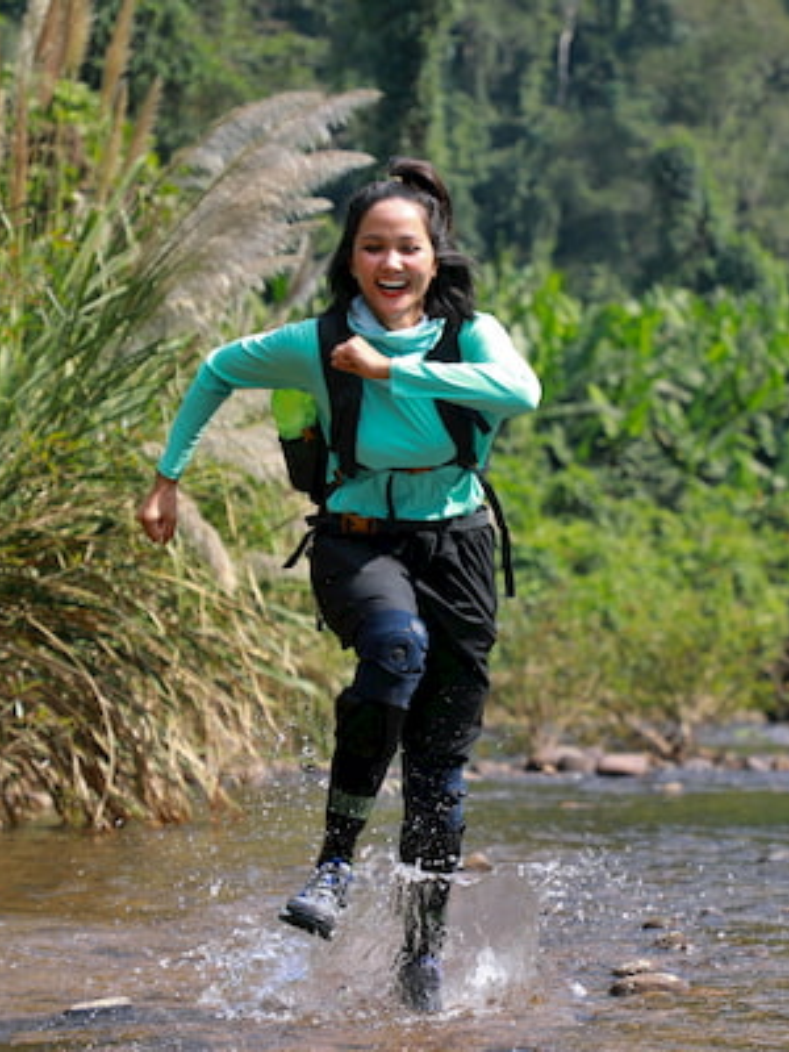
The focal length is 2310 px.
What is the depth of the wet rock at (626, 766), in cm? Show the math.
Edge pixels: (595, 765), (652, 765)
Physical size ≈ 27.2 cm
Size in the image = 652 - 595 = 57 px
Depth = focal length × physical size / size in the image = 2310 × 27.2 / 57 = 1102.3 cm
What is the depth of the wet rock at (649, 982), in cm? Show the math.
Edge pixels: (608, 988), (688, 983)
Physical size ≈ 15.9 cm
Size in the image = √((688 - 608)² + (988 - 983)²) = 80 px
Depth = focal length × physical size / size in the image = 2310 × 15.9 / 80 = 459.1 cm
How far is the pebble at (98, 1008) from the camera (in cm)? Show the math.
Edge pixels: (62, 1013), (133, 1002)
Physical size ≈ 13.2 cm
Size in the image = √((133 - 62)² + (1013 - 1002)²) = 72 px
Depth = focal length × physical size / size in the image = 2310 × 13.2 / 72 = 423.5 cm
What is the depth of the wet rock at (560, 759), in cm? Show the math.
Edge pixels: (526, 758), (596, 760)
Physical size ≈ 34.1 cm
Size in the image = √((596 - 526)² + (760 - 758)²) = 70 px
Depth = focal length × physical size / size in the image = 2310 × 34.1 / 70 = 1125.3 cm
